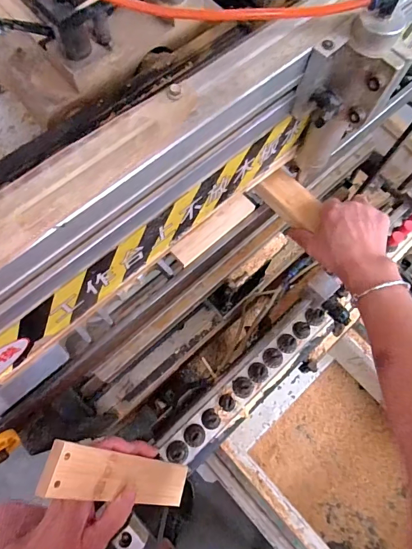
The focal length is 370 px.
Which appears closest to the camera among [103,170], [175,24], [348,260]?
[103,170]

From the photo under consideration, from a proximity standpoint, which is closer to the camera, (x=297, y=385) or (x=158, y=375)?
(x=158, y=375)

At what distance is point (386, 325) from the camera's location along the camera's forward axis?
0.352 m

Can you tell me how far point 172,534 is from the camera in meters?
1.146

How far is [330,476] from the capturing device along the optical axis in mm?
1223

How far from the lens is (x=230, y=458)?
39.51 inches

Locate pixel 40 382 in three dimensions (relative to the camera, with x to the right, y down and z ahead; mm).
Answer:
(-192, 126, 434)

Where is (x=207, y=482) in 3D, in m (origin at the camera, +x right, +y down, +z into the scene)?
(0.006, 0.679, 1.218)

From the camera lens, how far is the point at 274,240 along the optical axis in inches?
27.08

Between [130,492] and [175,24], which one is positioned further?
[175,24]

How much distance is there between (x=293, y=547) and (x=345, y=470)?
1.226 ft

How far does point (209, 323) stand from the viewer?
90.8 cm

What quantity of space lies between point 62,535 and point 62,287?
0.224 metres

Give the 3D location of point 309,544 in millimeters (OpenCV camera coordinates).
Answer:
(259, 677, 934)

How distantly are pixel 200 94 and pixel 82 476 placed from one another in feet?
1.072

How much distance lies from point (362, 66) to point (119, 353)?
47.7 cm

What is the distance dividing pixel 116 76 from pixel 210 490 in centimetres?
120.6

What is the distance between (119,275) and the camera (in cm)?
36.5

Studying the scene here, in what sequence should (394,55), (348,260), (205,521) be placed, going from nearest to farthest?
(394,55), (348,260), (205,521)

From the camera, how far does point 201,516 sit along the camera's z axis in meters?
1.189

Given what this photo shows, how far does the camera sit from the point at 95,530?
33.8 centimetres

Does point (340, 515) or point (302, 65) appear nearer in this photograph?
point (302, 65)
